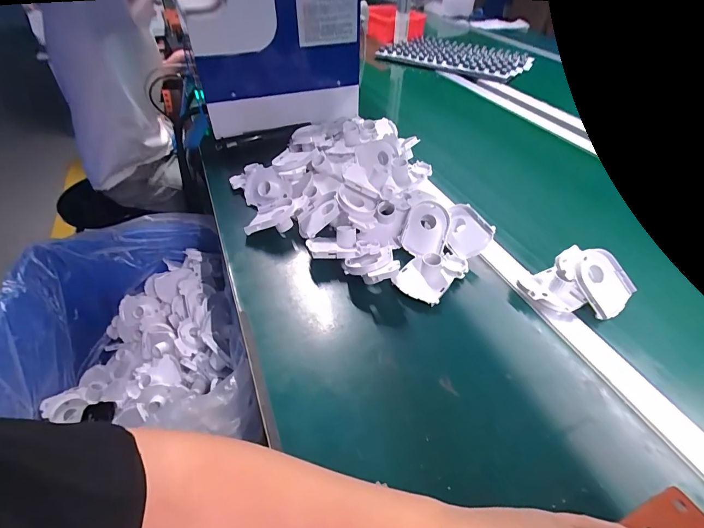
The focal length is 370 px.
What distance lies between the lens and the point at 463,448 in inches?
13.58

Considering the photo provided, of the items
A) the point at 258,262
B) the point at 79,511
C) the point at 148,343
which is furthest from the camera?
the point at 148,343

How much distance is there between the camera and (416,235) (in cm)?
53.6

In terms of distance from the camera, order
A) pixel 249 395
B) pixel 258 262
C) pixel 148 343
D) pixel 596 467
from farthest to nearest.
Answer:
pixel 148 343 → pixel 258 262 → pixel 249 395 → pixel 596 467

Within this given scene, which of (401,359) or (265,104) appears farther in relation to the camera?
(265,104)

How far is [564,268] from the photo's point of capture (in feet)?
1.474

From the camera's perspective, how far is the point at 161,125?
3.447ft

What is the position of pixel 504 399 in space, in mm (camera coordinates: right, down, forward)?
(158, 140, 382)

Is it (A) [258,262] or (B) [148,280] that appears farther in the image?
(B) [148,280]

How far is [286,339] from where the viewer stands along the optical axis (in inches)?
17.27

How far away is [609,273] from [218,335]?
616mm

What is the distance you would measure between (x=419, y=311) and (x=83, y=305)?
2.475 ft

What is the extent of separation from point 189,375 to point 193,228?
1.045 feet

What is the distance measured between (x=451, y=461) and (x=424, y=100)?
1266 mm

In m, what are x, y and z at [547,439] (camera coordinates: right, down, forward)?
(0.187, 0.168, 0.354)

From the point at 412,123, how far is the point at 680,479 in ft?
4.505

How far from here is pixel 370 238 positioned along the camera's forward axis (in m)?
0.539

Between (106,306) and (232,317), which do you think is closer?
(232,317)

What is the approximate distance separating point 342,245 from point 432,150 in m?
1.166

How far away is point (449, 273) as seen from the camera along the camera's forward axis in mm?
492

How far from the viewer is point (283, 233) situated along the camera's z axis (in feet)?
1.849

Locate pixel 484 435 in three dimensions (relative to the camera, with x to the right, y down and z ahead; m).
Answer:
(0.128, 0.165, 0.355)

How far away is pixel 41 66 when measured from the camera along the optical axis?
1.579m
